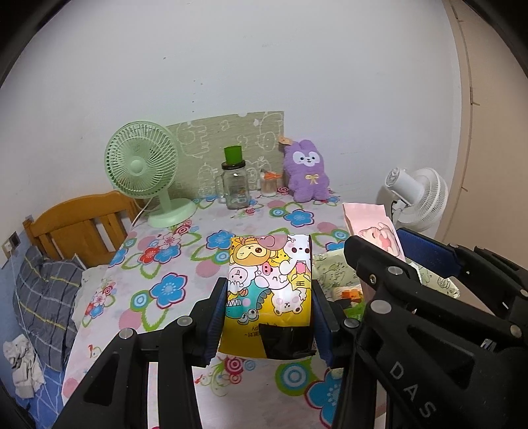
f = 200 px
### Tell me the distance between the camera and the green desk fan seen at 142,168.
413 millimetres.

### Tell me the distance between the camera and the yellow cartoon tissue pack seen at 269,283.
105 millimetres.

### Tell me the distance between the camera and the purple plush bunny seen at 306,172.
602 millimetres.

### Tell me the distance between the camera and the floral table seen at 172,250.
461 millimetres.

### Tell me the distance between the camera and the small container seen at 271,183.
647 millimetres.

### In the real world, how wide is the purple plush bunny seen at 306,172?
136 millimetres.

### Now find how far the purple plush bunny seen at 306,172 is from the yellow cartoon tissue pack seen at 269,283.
553 millimetres.

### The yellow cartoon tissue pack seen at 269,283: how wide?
44 millimetres.

